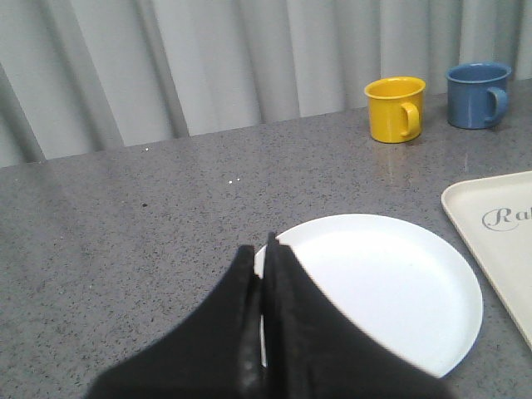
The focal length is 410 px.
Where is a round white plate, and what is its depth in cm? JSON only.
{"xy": [396, 278], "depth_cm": 35.1}
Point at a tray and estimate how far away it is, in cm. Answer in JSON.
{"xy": [488, 209], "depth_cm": 40.2}
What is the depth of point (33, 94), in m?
0.679
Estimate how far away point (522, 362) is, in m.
0.269
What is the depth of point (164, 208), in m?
0.525
